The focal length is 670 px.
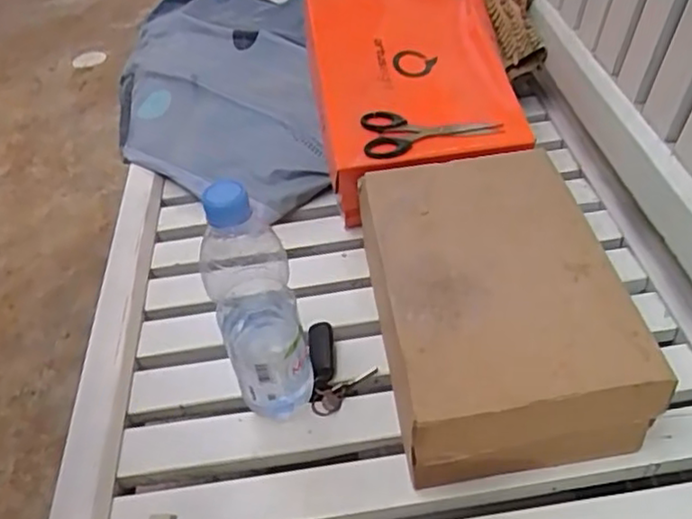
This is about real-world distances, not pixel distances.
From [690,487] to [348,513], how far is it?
0.918ft

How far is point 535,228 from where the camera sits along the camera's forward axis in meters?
0.623

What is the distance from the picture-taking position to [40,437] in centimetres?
111.4

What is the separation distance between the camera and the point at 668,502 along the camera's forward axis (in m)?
0.532

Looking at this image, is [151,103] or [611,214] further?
[151,103]

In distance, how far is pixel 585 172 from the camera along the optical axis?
0.862 meters

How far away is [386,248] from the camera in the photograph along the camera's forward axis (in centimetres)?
62.4

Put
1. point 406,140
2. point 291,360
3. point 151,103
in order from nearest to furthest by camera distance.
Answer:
1. point 291,360
2. point 406,140
3. point 151,103

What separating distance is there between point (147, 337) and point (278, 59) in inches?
20.17

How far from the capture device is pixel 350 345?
691 millimetres

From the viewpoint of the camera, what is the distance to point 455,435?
48.8 cm

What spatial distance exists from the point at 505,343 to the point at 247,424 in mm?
255

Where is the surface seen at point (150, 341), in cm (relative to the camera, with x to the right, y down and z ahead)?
(-20.5, 8.6, 71.9)

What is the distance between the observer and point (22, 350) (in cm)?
127.5

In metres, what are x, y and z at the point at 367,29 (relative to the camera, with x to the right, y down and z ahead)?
(0.027, -0.290, 0.849)

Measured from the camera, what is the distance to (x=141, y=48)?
123.8cm

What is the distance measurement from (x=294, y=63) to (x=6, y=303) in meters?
0.821

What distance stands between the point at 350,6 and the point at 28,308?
3.128ft

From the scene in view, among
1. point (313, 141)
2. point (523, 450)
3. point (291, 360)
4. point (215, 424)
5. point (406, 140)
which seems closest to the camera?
point (523, 450)

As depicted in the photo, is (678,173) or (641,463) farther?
(678,173)

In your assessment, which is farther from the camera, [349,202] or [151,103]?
[151,103]

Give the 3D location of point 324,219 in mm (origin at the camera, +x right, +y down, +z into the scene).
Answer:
(-26, -50, 839)

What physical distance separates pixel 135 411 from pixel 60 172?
4.214 feet
